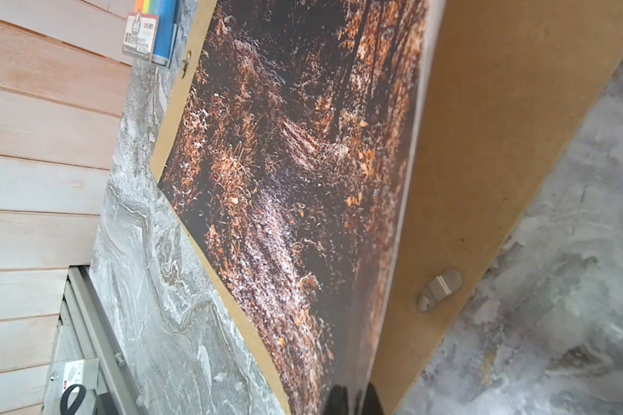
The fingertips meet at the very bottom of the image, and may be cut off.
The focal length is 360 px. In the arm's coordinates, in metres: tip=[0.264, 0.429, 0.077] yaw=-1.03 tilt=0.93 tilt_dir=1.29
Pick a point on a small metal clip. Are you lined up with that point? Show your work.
Small metal clip: pixel (446, 283)
Spot straight below the gripper: (450, 357)
Gap right in the picture ≈ 0.002 m
Gap up in the picture ≈ 0.027 m
Picture right, in the arm's axes = (cos(yaw), sin(yaw)) = (cos(-1.03), sin(-1.03)) = (0.515, -0.857)
Picture up, in the arm's axes = (-sin(yaw), cos(yaw)) = (0.857, 0.515)
Move = gap right × picture right + gap up × picture up = 0.002 × (0.515, -0.857) + 0.027 × (0.857, 0.515) = (0.024, 0.012) m
Goal = tip + move = (0.264, 0.429) + (0.024, 0.012) = (0.288, 0.441) m
Length of the move = √(0.024² + 0.012²) = 0.027 m
Lined up (within 0.02 m)? 0.027 ≥ 0.02, so no
